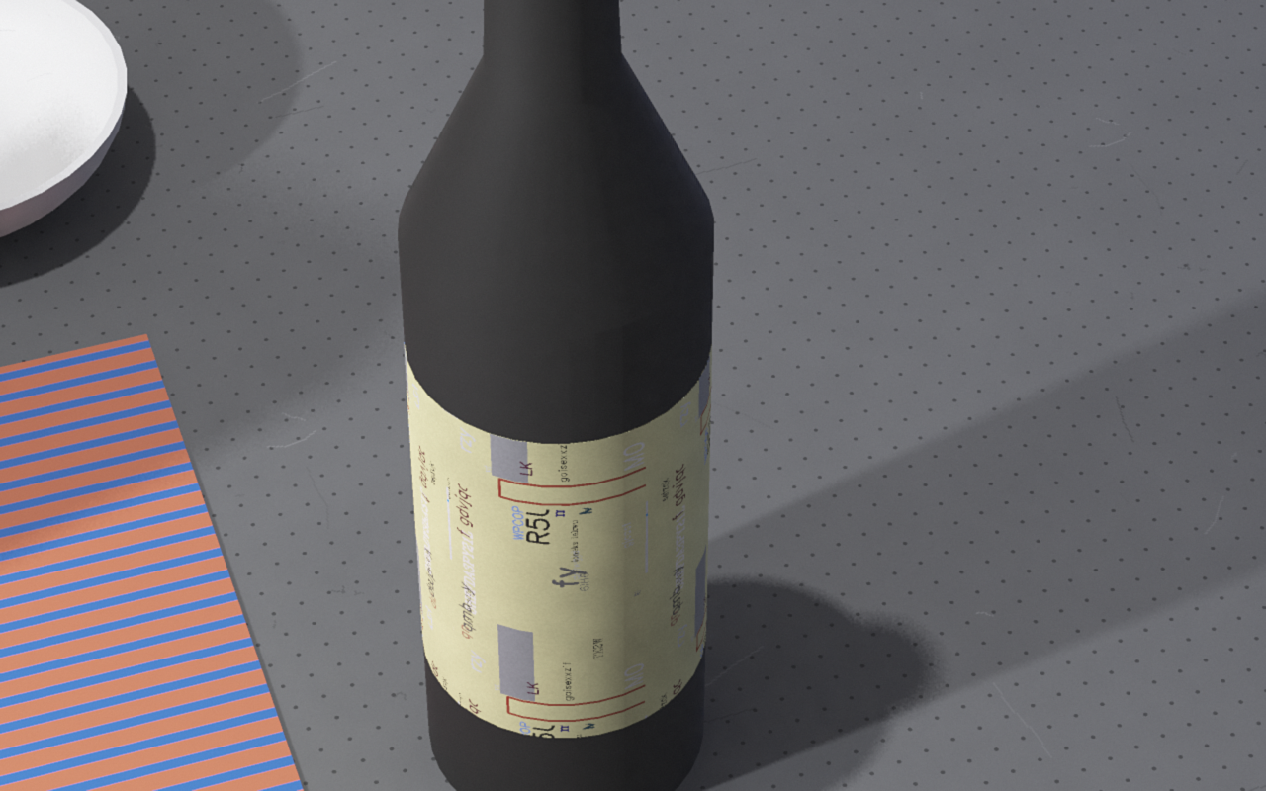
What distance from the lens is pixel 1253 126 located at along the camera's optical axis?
1.174m

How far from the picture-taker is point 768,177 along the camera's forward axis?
3.793 ft

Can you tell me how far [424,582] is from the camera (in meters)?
0.935

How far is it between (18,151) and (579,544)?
1.137 ft

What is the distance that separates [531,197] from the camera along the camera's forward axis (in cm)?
82.5

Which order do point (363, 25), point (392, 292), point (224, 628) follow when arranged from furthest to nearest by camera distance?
point (363, 25) → point (392, 292) → point (224, 628)

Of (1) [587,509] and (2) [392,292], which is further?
(2) [392,292]

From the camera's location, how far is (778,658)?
101.3cm

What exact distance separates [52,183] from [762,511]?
242mm

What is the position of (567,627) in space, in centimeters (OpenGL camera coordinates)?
(-1.7, -5.9, -91.0)

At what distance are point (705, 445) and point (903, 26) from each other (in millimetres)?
344

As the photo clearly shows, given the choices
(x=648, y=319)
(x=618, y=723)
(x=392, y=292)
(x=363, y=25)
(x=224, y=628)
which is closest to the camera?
(x=648, y=319)

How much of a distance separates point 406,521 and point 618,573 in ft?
0.533

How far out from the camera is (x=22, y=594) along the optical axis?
1029 millimetres

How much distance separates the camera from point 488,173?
828mm

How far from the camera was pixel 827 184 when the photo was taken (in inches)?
45.42

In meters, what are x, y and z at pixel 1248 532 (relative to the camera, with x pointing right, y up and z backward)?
(0.179, -0.040, -1.047)

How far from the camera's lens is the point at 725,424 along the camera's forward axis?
107.8 cm

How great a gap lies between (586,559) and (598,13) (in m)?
0.154

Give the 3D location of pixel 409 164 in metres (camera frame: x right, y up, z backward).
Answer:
(-0.072, 0.074, -1.160)

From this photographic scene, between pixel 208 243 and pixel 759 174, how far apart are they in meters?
0.177

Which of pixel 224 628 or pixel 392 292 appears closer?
pixel 224 628

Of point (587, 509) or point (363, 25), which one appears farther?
point (363, 25)
